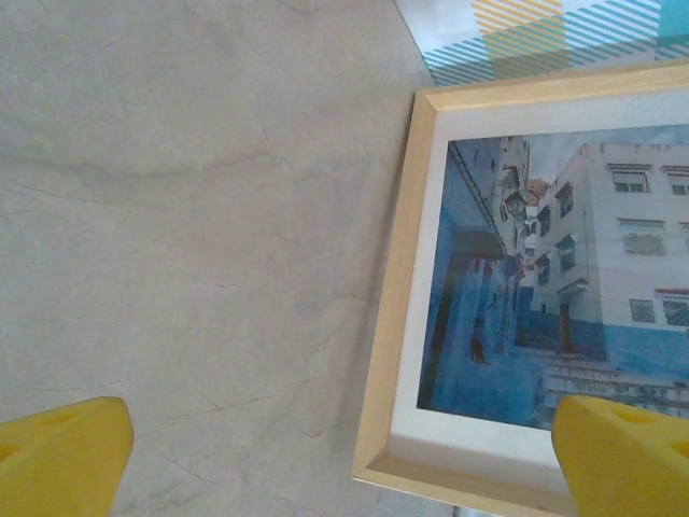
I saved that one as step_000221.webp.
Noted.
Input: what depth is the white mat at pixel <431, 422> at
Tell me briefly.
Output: The white mat at pixel <431, 422> sits about 15.1 in away.
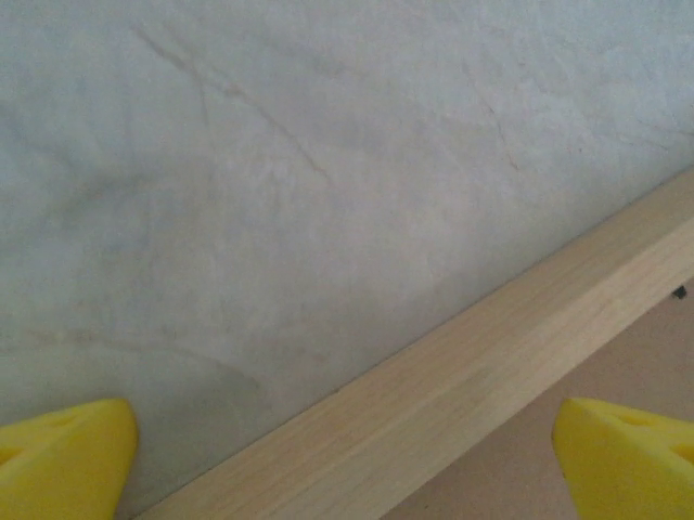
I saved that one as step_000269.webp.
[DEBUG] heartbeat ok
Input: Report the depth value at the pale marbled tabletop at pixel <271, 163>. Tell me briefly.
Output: Somewhere near 3.9 in.
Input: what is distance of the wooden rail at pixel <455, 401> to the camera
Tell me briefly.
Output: It's roughly 3.6 in from the lens.
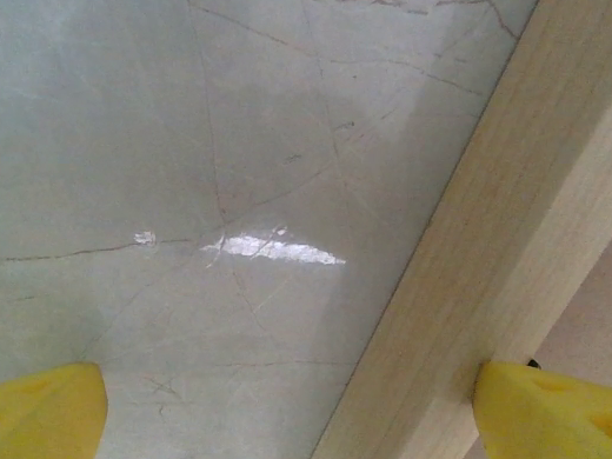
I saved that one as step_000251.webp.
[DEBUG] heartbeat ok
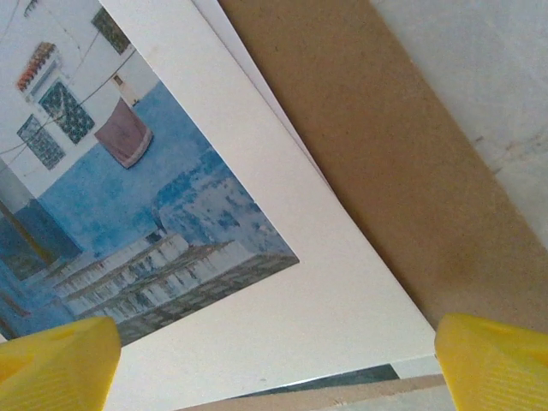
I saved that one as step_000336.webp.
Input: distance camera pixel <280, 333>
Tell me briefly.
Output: Pixel <280, 333> sits about 5.3 in away.
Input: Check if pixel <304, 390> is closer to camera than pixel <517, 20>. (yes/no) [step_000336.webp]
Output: No
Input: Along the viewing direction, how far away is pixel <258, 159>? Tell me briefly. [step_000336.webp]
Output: Estimated at 4.2 in.
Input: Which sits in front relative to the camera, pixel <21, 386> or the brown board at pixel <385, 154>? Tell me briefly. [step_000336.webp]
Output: Pixel <21, 386> is closer to the camera.
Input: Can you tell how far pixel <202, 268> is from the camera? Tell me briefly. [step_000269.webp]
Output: Depth: 3.8 in.
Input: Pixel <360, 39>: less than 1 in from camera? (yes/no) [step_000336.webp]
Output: No
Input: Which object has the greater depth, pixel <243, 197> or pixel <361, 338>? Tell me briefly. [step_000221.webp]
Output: Pixel <361, 338> lies farther out.
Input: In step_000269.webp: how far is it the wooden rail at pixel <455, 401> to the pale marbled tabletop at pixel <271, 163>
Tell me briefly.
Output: Around 2.7 in, point to point.
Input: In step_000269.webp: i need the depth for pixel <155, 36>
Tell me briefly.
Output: Roughly 3.4 in from the viewpoint.
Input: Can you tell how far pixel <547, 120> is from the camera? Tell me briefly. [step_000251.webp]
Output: Estimated at 3.1 in.
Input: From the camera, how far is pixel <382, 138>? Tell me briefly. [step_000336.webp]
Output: 3.6 in.
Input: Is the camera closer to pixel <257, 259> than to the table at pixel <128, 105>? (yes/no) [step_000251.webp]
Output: No
